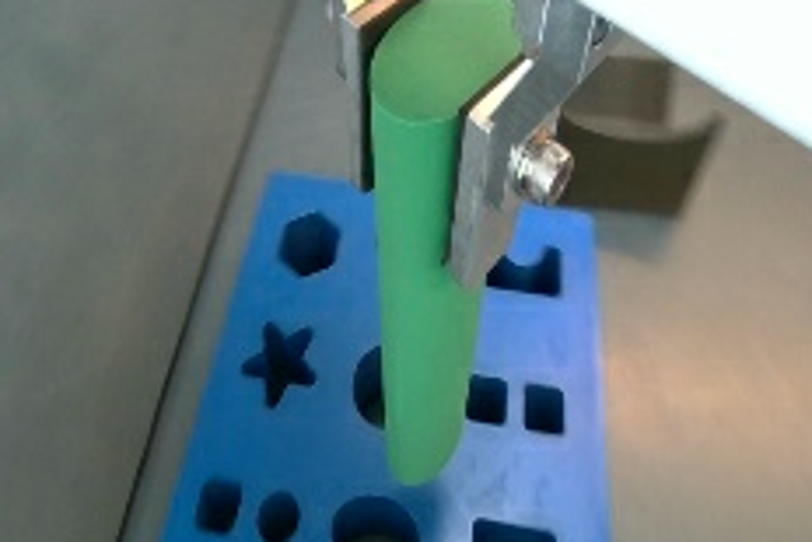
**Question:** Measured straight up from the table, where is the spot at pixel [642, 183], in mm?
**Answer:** It's 25 millimetres up.

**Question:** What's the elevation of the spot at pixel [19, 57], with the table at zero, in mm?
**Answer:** Its height is 122 millimetres.

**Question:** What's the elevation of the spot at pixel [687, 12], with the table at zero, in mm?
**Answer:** It's 285 millimetres up.

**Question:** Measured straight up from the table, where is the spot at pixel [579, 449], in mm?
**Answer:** It's 49 millimetres up.

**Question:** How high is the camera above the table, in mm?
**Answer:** It's 328 millimetres up.

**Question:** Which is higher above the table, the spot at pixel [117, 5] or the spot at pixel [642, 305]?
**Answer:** The spot at pixel [117, 5] is higher.

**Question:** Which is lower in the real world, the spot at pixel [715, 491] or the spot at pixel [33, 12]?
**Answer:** The spot at pixel [715, 491] is lower.

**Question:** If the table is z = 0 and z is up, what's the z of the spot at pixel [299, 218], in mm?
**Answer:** Its height is 48 millimetres.

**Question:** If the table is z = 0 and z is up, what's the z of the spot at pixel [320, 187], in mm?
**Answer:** It's 48 millimetres up.

